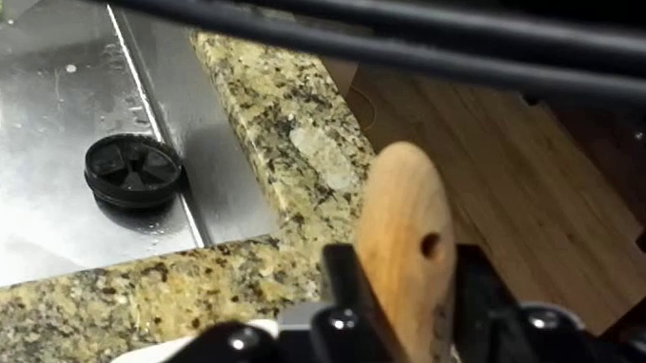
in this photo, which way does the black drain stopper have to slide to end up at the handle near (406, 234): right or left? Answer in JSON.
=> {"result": "right"}
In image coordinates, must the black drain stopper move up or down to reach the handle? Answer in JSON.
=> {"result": "down"}
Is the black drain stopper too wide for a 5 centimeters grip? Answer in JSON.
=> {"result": true}
